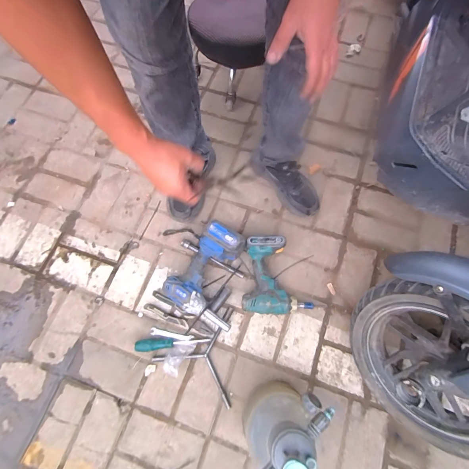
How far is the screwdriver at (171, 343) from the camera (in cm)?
74.8
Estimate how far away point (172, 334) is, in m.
0.762
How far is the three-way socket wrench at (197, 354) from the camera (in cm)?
74.7
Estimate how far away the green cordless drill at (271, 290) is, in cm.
78.6
